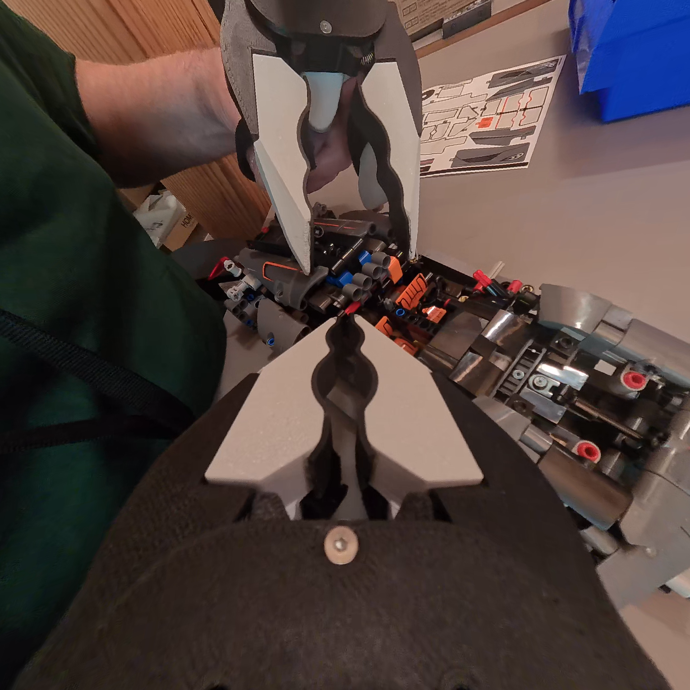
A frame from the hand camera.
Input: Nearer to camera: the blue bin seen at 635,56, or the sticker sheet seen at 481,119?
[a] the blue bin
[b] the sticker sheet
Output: [a] the blue bin
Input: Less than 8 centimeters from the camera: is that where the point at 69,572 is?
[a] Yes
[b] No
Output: [b] No
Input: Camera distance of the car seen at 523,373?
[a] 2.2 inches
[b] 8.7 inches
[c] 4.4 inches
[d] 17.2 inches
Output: [c] 4.4 inches
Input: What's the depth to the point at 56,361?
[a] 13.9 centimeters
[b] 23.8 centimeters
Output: [a] 13.9 centimeters
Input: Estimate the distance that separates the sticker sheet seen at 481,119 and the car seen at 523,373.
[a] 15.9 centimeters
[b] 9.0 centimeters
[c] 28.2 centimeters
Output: [c] 28.2 centimeters
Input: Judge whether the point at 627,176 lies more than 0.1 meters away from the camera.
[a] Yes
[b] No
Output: [a] Yes
